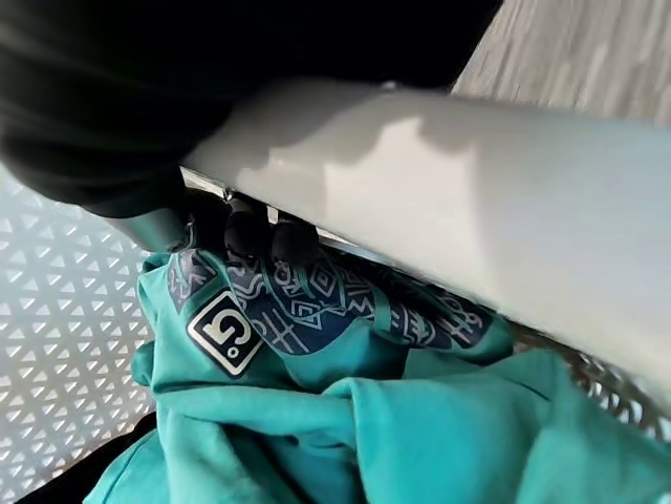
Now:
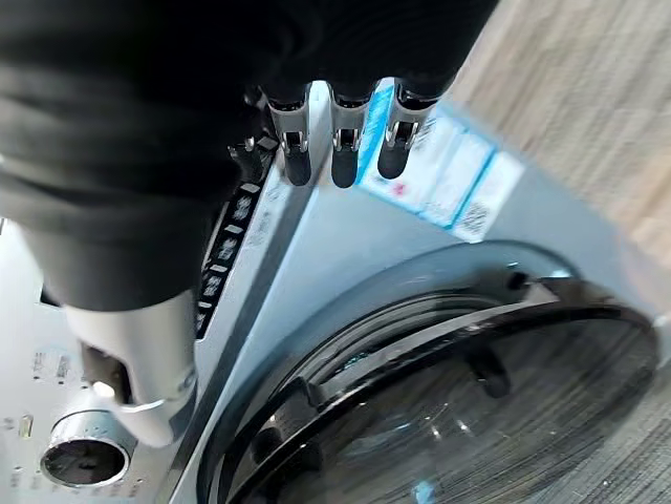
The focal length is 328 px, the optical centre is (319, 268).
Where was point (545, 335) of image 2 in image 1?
out of view
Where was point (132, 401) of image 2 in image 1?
on the gripper
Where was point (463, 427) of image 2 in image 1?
out of view
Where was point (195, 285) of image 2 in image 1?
on the gripper
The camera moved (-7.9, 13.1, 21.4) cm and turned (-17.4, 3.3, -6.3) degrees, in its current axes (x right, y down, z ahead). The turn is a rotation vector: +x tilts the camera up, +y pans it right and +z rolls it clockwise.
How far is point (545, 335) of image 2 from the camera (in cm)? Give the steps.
Match in image 1: out of view, so can't triangulate
Depth by eye ≈ 25.7 cm
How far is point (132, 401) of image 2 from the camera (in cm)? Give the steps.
Match in image 1: it moves with the camera, so can't triangulate
Depth by eye ≈ 9.9 cm
